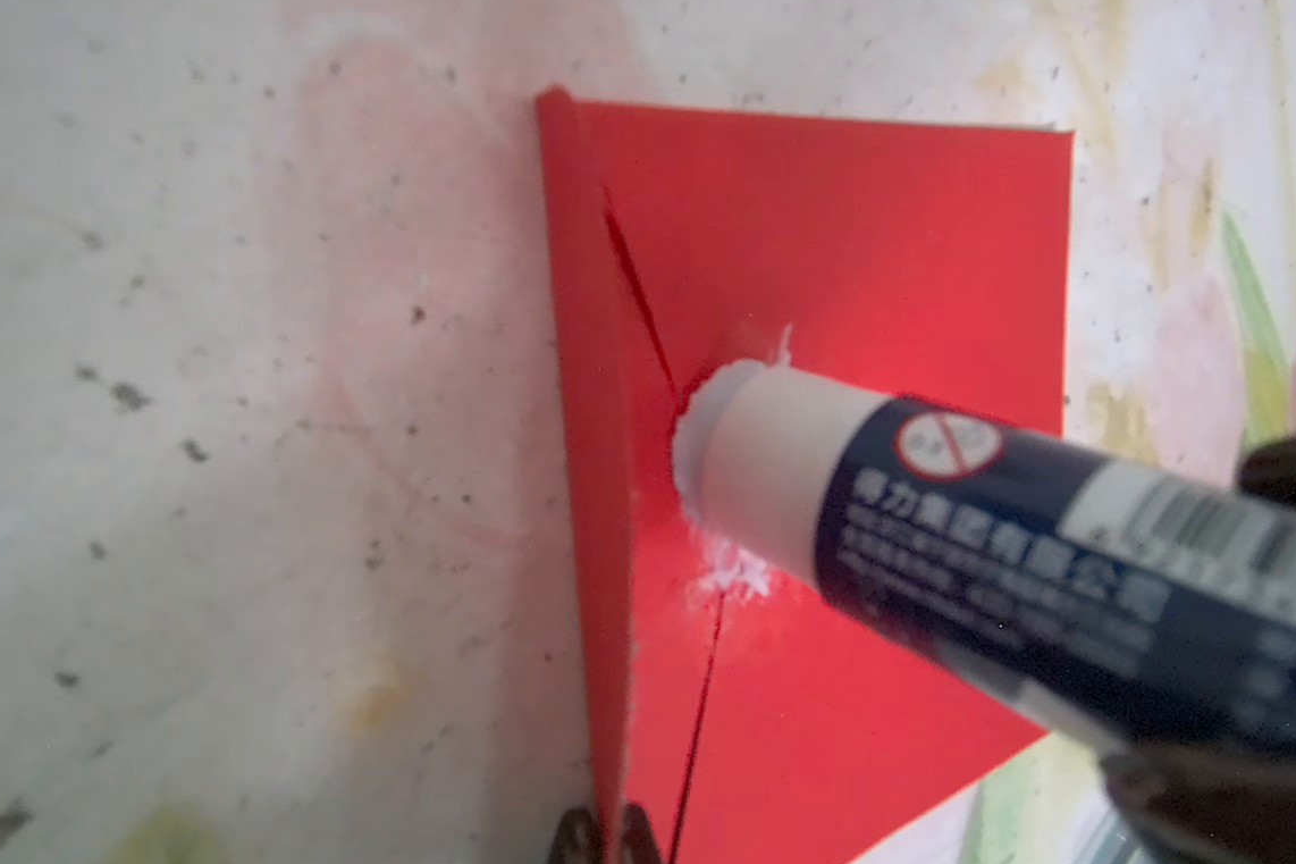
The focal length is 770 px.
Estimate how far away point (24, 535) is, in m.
0.065
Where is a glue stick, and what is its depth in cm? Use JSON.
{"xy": [1151, 606], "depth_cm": 6.0}
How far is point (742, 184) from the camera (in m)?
0.102
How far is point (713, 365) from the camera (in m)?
0.102
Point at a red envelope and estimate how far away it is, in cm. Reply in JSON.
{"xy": [734, 228], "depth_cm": 10.2}
